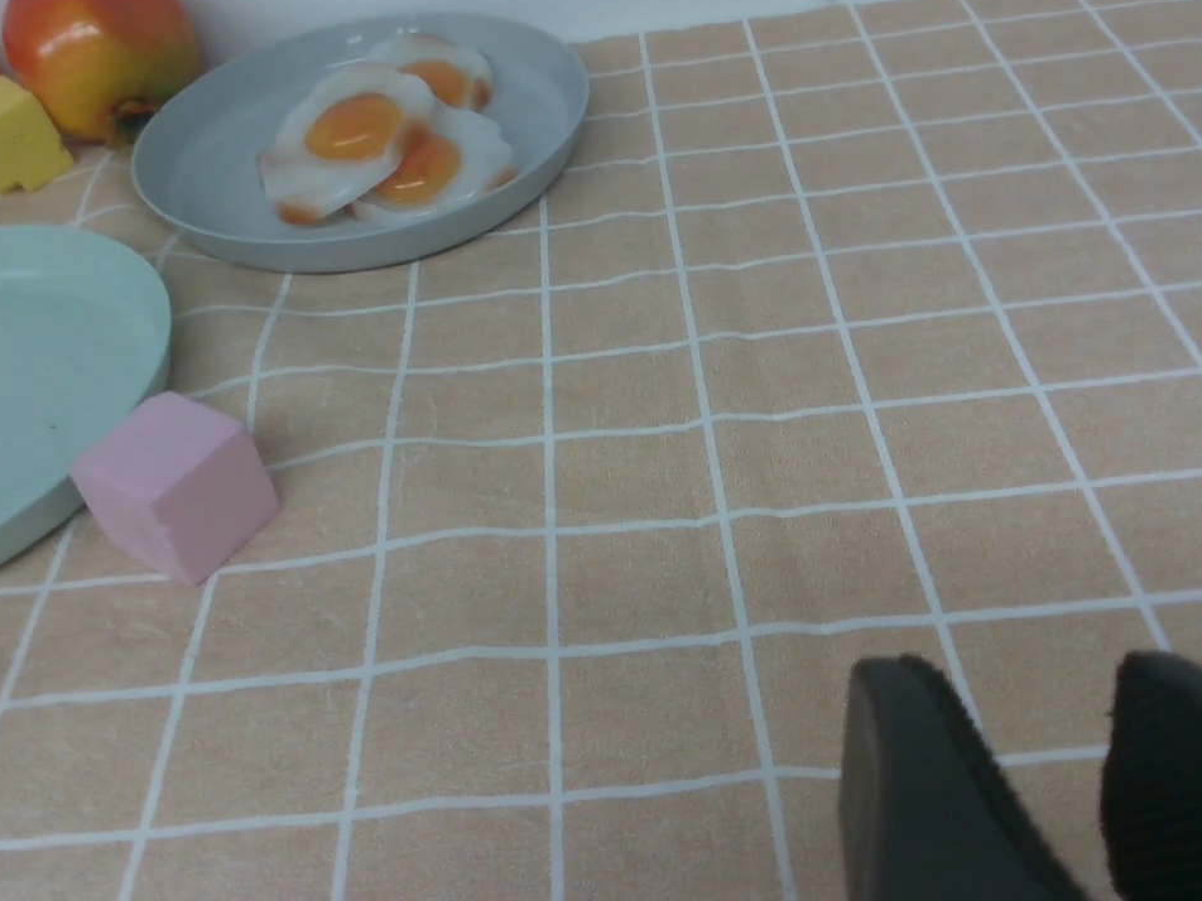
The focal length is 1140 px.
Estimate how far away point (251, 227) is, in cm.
44.4
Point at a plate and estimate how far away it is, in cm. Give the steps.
Position in the image: (198, 183)
Opposite edges: (134, 182), (585, 107)
Size in pixels = sqrt((585 - 134)^2 + (182 - 107)^2) = 457 px
Physical size: about 18.2 cm
Distance = focal length * physical size / size in pixels = 1140 * 18.2 / 457 = 45.4 cm
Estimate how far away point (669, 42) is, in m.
0.521
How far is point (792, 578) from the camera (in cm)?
29.2
